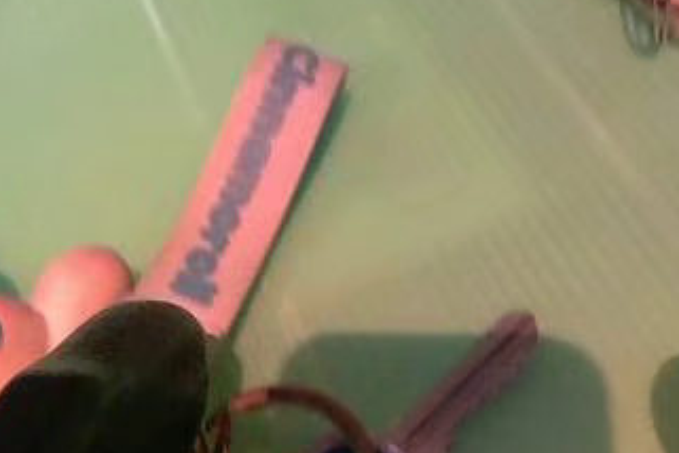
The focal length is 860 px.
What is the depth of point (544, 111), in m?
0.16
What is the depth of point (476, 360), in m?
0.12
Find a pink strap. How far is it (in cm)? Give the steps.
Position in the image: (204, 269)
Endpoints: (206, 163), (289, 205)
Size in the image = sqrt((289 - 206)^2 + (205 - 163)^2) = 93 px
True size ≈ 1.5 cm
Depth = focal length * true size / size in the image = 860 * 1.5 / 93 = 13.9 cm
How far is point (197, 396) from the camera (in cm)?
9.8
